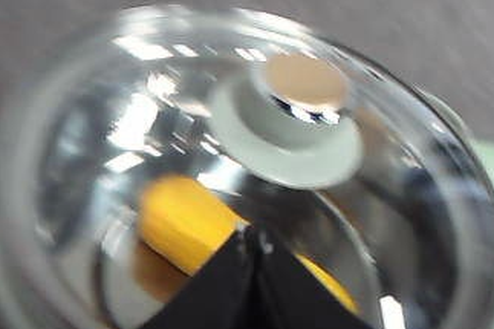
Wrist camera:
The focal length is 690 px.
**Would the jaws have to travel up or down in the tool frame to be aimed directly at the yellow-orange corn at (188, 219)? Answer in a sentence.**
Move down.

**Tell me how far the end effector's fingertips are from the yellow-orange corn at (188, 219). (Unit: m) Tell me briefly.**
Around 0.218 meters to the yellow-orange corn at (188, 219).

